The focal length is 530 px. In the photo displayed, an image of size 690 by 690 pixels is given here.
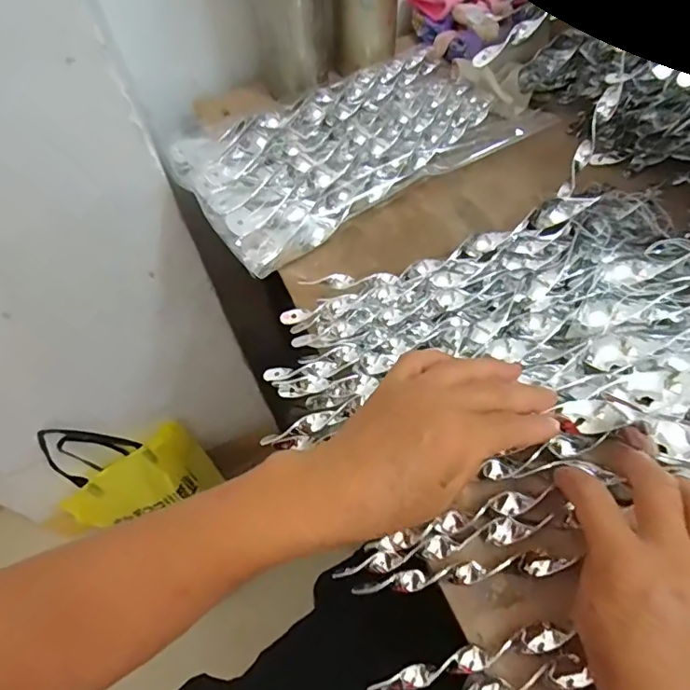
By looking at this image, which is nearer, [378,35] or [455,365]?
[455,365]

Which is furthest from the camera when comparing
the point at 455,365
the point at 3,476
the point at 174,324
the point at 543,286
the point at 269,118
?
the point at 3,476

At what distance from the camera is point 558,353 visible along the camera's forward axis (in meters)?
0.331

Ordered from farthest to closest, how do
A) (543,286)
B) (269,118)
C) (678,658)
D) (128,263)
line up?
(128,263) → (269,118) → (543,286) → (678,658)

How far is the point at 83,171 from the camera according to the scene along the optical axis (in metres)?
0.448

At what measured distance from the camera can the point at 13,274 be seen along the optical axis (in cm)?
49.6

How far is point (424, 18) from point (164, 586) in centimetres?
63.3

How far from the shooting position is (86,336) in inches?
25.09

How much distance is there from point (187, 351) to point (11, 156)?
38.8cm

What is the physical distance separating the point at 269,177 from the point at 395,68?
0.217 meters

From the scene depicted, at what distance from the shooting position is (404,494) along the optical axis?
25.6 cm

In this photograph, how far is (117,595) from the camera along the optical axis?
242 mm

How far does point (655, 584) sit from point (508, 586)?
0.094 m

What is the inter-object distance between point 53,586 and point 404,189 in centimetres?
39.5

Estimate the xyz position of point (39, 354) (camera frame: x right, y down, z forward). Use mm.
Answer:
(-367, 12, 636)

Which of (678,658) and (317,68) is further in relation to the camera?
(317,68)

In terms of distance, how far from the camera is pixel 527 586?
0.321 meters

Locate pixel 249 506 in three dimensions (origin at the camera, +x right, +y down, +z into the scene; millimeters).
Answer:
(-46, 78, 256)

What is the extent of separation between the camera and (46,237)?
472 millimetres

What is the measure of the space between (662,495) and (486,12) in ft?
1.686

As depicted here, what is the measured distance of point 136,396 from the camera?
2.526ft

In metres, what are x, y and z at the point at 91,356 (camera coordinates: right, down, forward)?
(-0.321, 0.015, 0.671)

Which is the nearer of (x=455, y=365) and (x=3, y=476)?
(x=455, y=365)
